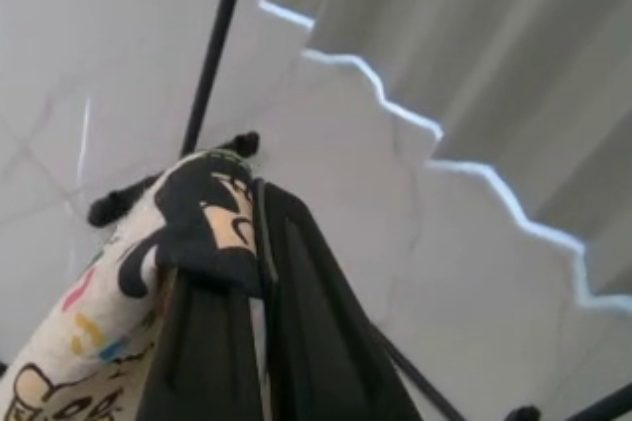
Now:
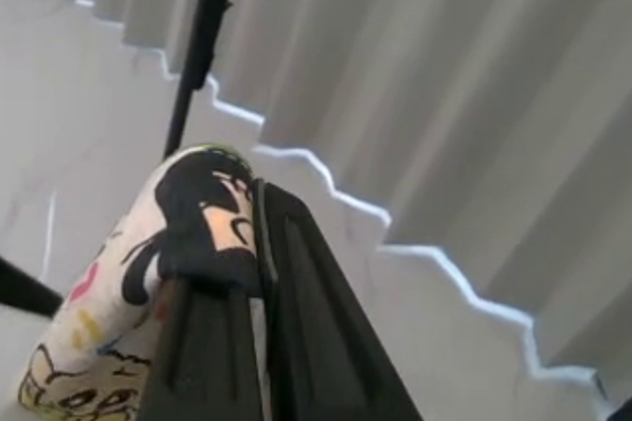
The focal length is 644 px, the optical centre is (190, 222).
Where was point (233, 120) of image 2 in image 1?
[280, 22]
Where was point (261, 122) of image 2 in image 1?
[310, 25]
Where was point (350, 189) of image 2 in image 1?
[402, 100]
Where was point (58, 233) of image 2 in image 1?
[94, 135]
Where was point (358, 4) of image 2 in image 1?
out of view
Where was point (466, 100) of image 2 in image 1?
[538, 5]
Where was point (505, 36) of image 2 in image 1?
out of view
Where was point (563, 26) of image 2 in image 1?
out of view
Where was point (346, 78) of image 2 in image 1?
out of view
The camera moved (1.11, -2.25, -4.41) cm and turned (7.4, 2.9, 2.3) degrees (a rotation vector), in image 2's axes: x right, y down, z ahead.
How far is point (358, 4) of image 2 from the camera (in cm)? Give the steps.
Match in image 1: out of view, so can't triangulate
Estimated depth ≈ 143.9 cm
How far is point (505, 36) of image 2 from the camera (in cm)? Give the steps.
Match in image 1: out of view, so can't triangulate
Estimated depth ≈ 122.6 cm
